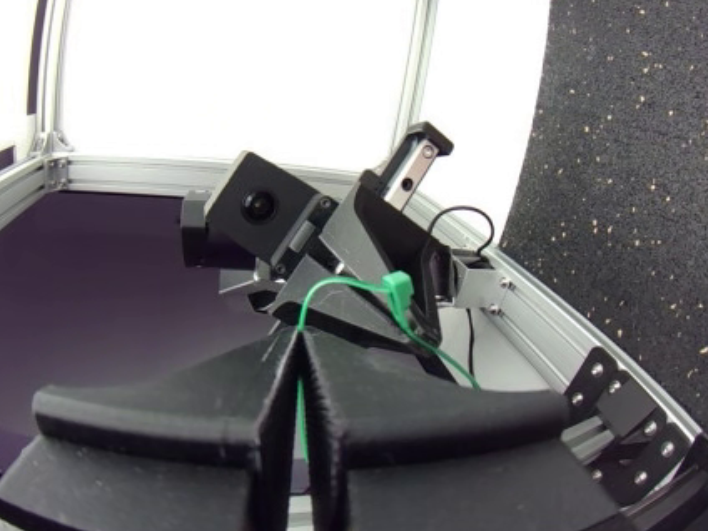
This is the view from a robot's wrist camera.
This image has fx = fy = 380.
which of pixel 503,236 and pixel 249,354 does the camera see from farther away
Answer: Farther: pixel 503,236
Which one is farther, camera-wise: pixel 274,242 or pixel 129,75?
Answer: Pixel 129,75 sits farther back.
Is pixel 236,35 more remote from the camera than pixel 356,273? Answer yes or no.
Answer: Yes.
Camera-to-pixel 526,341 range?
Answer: It's roughly 42.9 cm from the lens.
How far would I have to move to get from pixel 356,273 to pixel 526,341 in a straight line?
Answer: Close to 37.3 cm.
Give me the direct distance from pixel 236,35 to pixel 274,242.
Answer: approx 62.3 cm
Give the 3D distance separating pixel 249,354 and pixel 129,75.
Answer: Roughly 75.2 cm in a straight line.
